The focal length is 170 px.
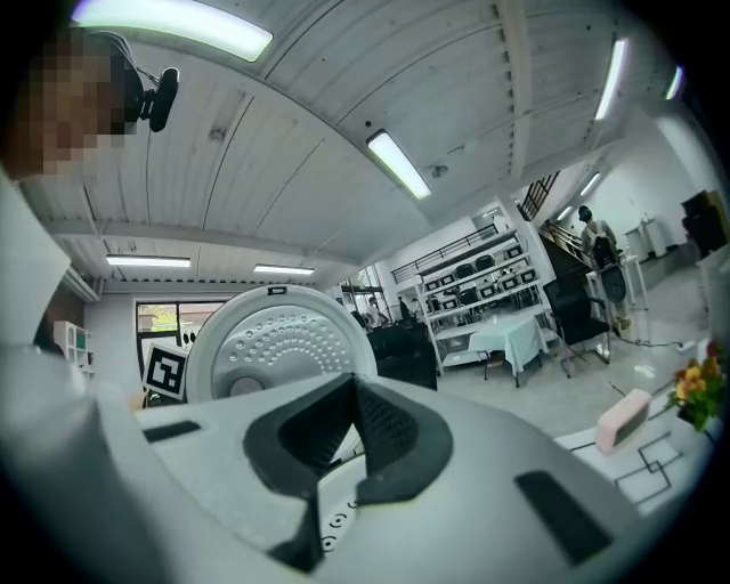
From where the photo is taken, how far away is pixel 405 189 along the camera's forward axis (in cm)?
213.3

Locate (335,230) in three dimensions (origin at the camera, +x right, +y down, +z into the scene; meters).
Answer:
(-0.327, -1.050, 2.890)

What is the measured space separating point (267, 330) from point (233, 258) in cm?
328.1

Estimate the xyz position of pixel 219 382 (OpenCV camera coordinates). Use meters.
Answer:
(-0.165, 0.112, 0.164)

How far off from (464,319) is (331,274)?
145.36 inches

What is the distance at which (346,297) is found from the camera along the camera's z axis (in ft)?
15.712

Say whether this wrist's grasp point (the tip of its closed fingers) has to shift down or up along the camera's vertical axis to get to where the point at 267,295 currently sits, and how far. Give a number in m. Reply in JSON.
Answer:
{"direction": "up", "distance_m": 0.047}

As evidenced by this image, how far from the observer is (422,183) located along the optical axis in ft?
5.617

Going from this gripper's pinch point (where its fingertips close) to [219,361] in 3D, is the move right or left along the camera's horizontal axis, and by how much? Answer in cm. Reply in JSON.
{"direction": "left", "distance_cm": 15.9}

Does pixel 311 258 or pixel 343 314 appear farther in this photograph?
pixel 311 258

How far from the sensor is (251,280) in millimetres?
3746

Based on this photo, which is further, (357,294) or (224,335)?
(357,294)

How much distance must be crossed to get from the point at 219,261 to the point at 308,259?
5.495 ft

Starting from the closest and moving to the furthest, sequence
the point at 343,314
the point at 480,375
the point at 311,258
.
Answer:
the point at 343,314 < the point at 480,375 < the point at 311,258

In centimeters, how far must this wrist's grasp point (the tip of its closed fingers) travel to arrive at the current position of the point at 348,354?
19.4

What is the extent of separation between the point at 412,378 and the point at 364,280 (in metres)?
4.130

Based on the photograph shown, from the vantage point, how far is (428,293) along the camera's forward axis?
2.919 meters

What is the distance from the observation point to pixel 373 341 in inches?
40.41

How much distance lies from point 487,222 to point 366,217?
7.307 m

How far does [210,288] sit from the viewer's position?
10.498 feet

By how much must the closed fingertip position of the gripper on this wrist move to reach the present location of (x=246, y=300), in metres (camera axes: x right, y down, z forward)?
(-0.135, -0.041, 0.100)

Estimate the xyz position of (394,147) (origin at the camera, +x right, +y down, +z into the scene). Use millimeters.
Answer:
(339, -1238, 1213)

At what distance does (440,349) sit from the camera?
3073 millimetres

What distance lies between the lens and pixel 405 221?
122.78 inches

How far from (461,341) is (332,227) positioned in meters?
3.263

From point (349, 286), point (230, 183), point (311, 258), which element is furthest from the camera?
point (349, 286)

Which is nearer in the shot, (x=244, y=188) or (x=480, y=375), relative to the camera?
(x=244, y=188)
